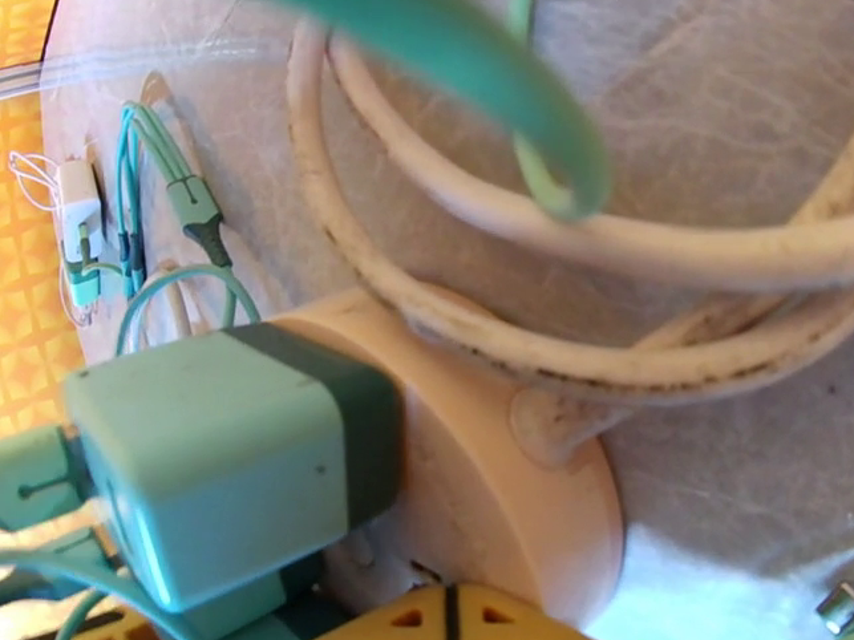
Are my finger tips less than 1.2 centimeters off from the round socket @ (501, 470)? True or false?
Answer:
False
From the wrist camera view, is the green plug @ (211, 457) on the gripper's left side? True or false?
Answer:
True
